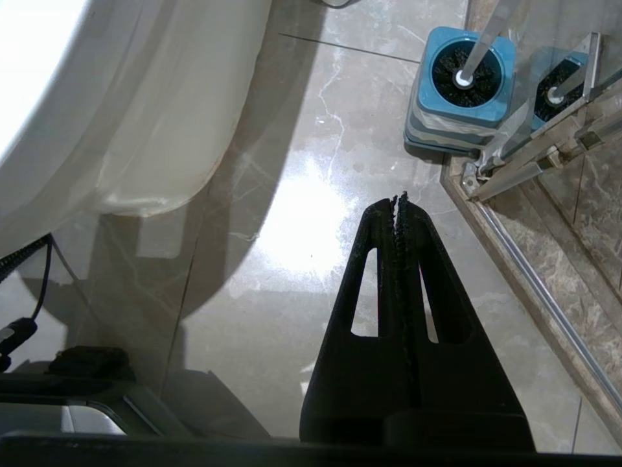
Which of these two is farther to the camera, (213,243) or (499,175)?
(213,243)

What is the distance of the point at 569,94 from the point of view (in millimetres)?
312

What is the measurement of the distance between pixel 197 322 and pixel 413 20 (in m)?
0.55

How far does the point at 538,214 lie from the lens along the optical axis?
0.54 meters

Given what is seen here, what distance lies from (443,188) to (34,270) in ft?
2.01

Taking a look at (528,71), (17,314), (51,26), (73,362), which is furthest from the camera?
(17,314)

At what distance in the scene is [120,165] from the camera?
0.40 meters

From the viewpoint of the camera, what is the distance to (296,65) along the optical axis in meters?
0.63

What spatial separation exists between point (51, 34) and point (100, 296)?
474mm

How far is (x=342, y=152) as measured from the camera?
614mm

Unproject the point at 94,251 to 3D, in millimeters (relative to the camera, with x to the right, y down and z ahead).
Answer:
(-317, 26, 646)

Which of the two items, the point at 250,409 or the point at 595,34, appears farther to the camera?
the point at 250,409

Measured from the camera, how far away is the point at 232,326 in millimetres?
612

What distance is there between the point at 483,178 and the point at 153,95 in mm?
391

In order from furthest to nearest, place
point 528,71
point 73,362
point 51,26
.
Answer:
point 73,362 > point 528,71 > point 51,26

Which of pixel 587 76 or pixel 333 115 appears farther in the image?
pixel 333 115

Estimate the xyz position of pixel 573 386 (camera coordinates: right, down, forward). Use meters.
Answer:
(0.364, 0.213, 0.547)

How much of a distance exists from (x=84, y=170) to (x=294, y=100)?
367 millimetres

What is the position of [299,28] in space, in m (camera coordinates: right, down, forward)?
(-0.018, -0.311, 0.636)

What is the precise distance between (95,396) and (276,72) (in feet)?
1.57

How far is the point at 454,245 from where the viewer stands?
1.916 ft

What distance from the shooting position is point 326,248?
604mm

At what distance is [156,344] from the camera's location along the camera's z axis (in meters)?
0.62
